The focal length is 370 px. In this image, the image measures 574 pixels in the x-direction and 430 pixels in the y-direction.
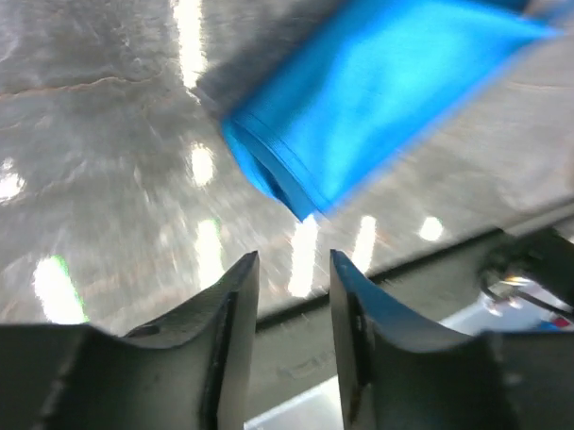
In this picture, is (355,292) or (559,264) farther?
(559,264)

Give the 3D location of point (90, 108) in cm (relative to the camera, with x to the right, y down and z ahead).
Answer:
(-7.2, -3.9, 13.7)

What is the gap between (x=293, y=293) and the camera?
26.2 centimetres

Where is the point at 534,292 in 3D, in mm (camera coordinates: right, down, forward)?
(305, 96, 442)

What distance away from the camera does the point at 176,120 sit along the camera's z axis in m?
0.15

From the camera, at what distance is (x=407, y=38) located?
0.16 m

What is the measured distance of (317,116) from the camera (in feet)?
0.49

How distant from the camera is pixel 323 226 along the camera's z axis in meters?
0.24

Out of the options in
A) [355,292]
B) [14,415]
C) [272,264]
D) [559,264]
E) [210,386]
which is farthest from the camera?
[559,264]

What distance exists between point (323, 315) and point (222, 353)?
0.23 meters

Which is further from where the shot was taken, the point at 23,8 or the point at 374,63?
the point at 374,63

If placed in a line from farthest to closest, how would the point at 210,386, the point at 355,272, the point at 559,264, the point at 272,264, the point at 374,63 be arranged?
the point at 559,264 > the point at 272,264 > the point at 374,63 > the point at 355,272 > the point at 210,386

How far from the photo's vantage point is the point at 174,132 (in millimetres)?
156

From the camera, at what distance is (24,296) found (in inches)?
6.49

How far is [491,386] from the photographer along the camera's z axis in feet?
0.10

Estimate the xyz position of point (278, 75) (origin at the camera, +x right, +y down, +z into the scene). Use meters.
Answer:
(-0.003, -0.055, 0.145)

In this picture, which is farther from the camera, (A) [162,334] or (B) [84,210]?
(B) [84,210]

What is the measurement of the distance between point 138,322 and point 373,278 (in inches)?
7.24

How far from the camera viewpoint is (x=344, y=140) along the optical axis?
0.539 ft

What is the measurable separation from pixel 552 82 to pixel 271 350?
0.30 metres

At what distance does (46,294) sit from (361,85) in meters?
0.17

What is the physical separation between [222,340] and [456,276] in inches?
14.30
